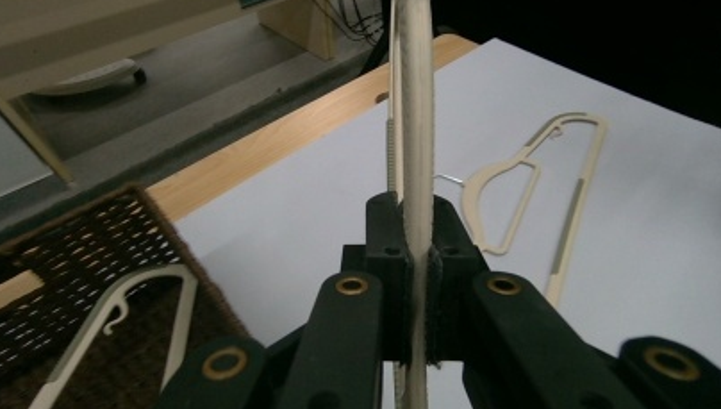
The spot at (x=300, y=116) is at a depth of 58.3 cm.
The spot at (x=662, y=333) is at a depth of 33.5 cm.
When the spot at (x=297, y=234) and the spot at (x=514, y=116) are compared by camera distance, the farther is the spot at (x=514, y=116).
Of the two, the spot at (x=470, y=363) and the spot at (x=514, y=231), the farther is the spot at (x=514, y=231).
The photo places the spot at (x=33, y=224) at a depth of 122.1 cm.
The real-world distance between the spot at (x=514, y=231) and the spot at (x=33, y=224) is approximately 144.2 cm.
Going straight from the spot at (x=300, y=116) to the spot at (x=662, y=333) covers 49.9 cm.
